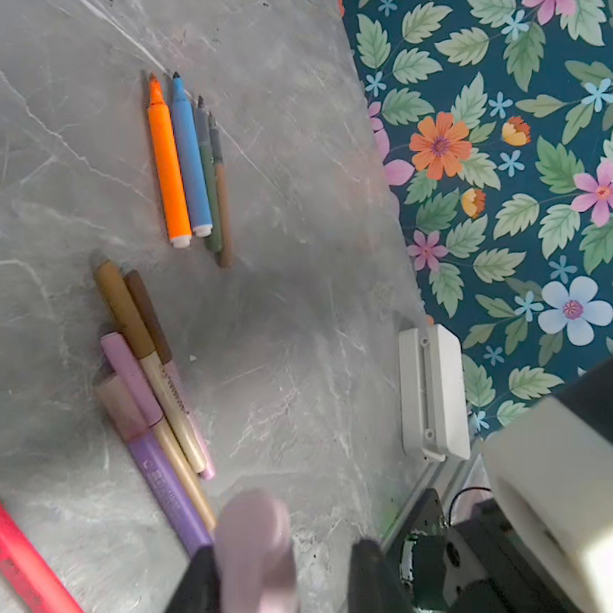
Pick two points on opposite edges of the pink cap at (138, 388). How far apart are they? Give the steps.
Physical size ≈ 5.8 cm
Endpoints: (107, 334), (158, 421)
Size in pixels = sqrt((158 - 107)^2 + (421 - 334)^2) = 101 px
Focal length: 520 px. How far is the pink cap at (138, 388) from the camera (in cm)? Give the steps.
Depth = focal length * physical size / size in pixels = 520 * 5.8 / 101 = 29.9 cm
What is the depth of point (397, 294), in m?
0.683
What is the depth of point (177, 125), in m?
0.397
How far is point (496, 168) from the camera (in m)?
0.730
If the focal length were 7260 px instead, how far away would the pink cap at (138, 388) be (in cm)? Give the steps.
Depth = focal length * physical size / size in pixels = 7260 * 5.8 / 101 = 416.9 cm
